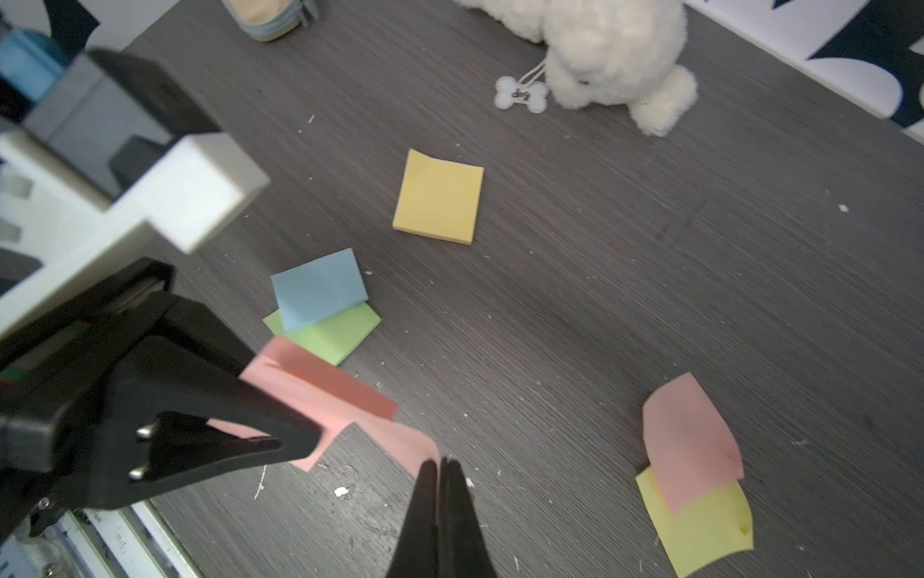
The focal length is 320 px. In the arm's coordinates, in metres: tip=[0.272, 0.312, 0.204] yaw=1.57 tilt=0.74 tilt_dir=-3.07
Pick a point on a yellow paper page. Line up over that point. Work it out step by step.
Yellow paper page: at (710, 531)
Going straight down, the gripper lands at: (460, 421)
Error right in the image ~ 0.189 m
Error up in the image ~ -0.070 m
Image right, in the arm's axes = (cos(yaw), sin(yaw)) = (cos(1.57), sin(1.57)) = (0.001, 1.000)
Image up, in the arm's axes = (-sin(yaw), cos(yaw)) = (-1.000, 0.001)
Move = error right * image right + error up * image up = 0.189 * (0.001, 1.000) + (-0.070) * (-1.000, 0.001) = (0.070, 0.189) m
Goal = tip + move = (0.272, 0.312) + (0.070, 0.189) = (0.342, 0.501) m
Distance to move = sqrt(0.070**2 + 0.189**2) = 0.202 m
Lined up to begin with (within 0.02 m)? 0.202 >= 0.02, so no
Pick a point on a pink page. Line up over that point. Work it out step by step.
Pink page: at (694, 454)
Going straight down, the gripper lands at: (460, 421)
Error right in the image ~ 0.180 m
Error up in the image ~ -0.019 m
Image right, in the arm's axes = (cos(yaw), sin(yaw)) = (cos(1.57), sin(1.57)) = (0.001, 1.000)
Image up, in the arm's axes = (-sin(yaw), cos(yaw)) = (-1.000, 0.001)
Move = error right * image right + error up * image up = 0.180 * (0.001, 1.000) + (-0.019) * (-1.000, 0.001) = (0.019, 0.180) m
Goal = tip + move = (0.272, 0.312) + (0.019, 0.180) = (0.291, 0.492) m
Distance to move = sqrt(0.019**2 + 0.180**2) = 0.181 m
Lined up to begin with (within 0.02 m)? 0.181 >= 0.02, so no
